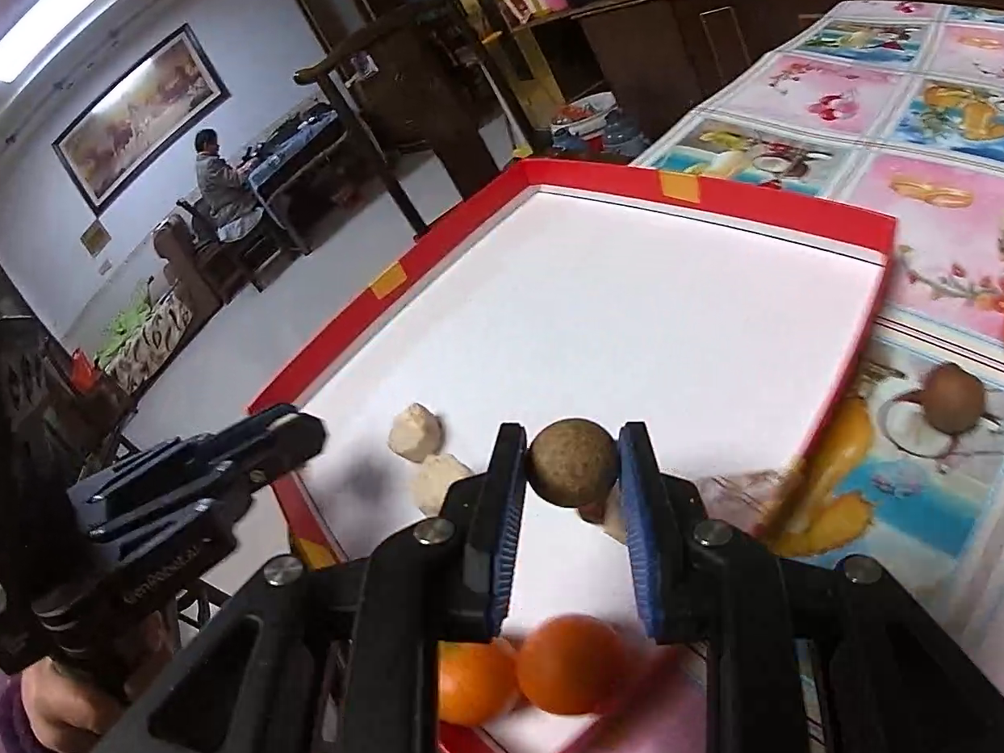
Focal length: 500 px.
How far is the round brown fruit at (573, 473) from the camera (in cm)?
12.2
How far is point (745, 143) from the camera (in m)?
0.32
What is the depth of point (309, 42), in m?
3.94
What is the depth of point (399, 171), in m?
3.70
